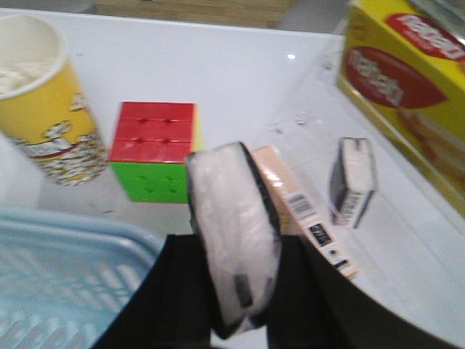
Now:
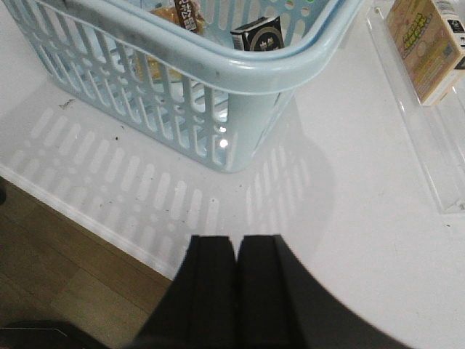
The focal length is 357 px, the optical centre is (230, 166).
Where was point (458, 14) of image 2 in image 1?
[316, 210]
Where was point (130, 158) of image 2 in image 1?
out of view
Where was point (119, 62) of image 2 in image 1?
out of view
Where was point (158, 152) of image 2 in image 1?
out of view
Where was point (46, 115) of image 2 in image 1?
out of view
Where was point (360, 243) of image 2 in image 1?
out of view
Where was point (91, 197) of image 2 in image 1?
out of view
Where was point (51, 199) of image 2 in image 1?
out of view
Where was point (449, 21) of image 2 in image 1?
[307, 228]
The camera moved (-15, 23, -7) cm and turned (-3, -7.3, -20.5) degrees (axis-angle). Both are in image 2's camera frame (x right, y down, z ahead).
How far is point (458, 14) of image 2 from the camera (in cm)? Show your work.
Same point in image 1: (316, 210)
Lens distortion: small
Corrected for the turn = (316, 210) rotated by (3, 7.3, 20.5) degrees = (346, 229)
Shift in y = 229 − 14 = 215 px
Pixels from centre = 229 − 166 = 63 px
Depth = (focal length × move down − pixels from centre × move ahead) ÷ shift = (357 × 23 − 63 × (-7)) ÷ 215 = (8211 − (-441)) ÷ 215 = 8652 ÷ 215 = 40.2 cm
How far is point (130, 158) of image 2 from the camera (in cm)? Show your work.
Same point in image 1: out of view, so can't triangulate
Depth ≈ 37.9 cm
